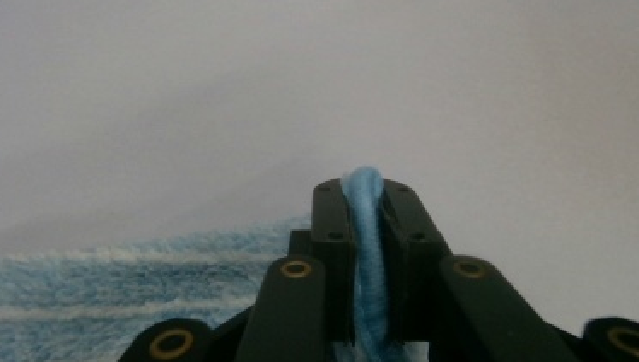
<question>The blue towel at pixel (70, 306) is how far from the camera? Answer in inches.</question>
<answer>The depth is 3.9 in.</answer>
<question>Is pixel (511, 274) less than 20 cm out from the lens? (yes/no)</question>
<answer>Yes</answer>
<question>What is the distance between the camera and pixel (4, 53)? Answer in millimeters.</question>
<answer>About 168 mm from the camera.</answer>
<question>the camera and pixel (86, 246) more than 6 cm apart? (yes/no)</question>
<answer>Yes</answer>
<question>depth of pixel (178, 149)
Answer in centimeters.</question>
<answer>Pixel (178, 149) sits about 15.7 cm away.</answer>
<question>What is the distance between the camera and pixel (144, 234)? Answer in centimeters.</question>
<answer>Around 13.8 cm.</answer>
